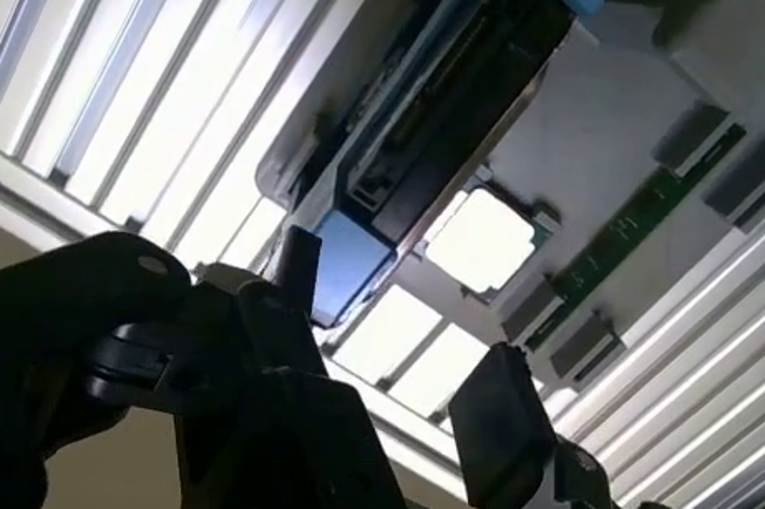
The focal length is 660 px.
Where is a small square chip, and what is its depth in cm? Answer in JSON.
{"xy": [480, 236], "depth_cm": 30.8}
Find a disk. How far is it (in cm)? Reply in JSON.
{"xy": [425, 123], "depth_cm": 15.3}
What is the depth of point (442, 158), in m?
0.157
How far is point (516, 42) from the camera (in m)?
0.144
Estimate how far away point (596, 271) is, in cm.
31.0
